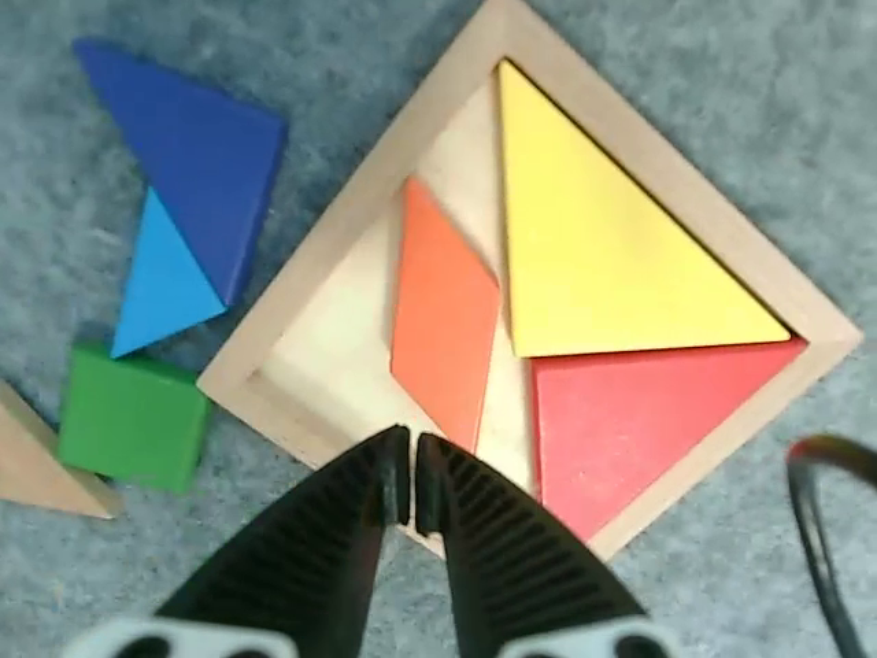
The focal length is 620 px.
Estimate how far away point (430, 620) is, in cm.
19.9
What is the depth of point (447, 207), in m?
0.150
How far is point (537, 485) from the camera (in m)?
0.171
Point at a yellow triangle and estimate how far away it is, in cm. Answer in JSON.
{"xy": [607, 277], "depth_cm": 14.8}
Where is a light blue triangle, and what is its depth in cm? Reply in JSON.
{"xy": [171, 298], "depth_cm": 15.5}
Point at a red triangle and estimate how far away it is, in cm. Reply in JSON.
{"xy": [620, 417], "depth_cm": 16.1}
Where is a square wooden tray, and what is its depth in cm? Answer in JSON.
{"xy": [303, 369], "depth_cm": 16.7}
